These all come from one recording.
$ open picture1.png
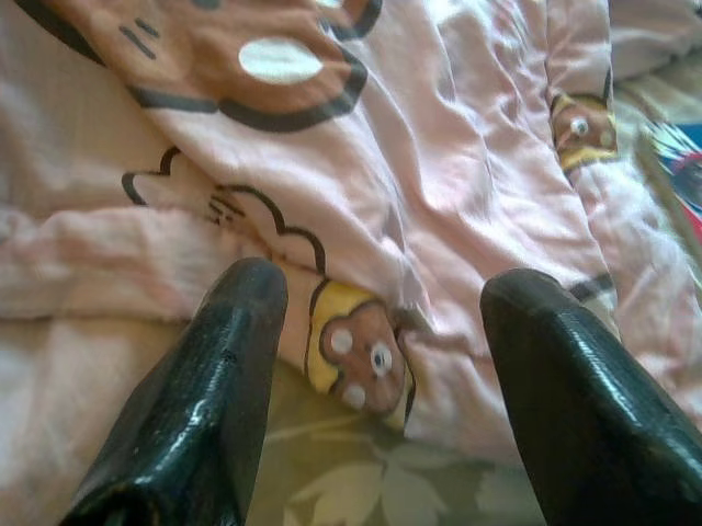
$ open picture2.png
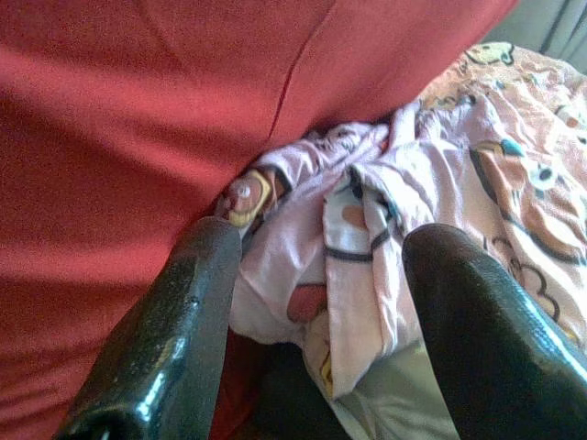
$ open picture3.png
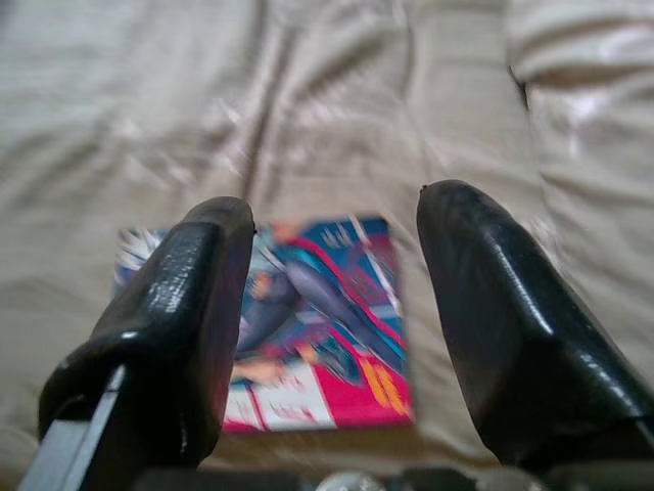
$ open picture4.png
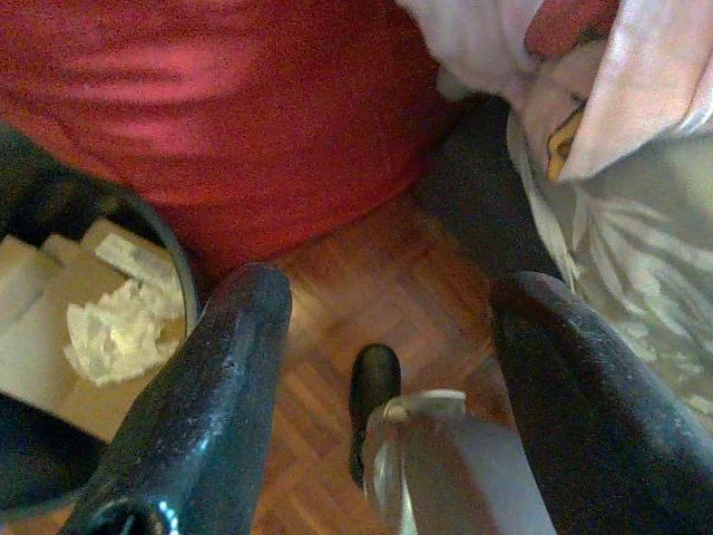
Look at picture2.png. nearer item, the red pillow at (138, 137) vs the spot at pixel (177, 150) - the red pillow at (138, 137)
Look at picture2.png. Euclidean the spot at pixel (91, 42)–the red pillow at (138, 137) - 4.9 cm
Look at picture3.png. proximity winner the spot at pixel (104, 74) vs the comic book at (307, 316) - the comic book at (307, 316)
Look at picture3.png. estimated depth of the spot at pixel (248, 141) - 35.8 cm
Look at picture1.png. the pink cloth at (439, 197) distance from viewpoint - 24.1 cm
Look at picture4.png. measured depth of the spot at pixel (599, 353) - 6.8 cm
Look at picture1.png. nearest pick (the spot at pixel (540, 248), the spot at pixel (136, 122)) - the spot at pixel (136, 122)
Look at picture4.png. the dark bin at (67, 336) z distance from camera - 46.5 cm
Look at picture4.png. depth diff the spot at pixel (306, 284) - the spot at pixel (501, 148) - 24.6 cm
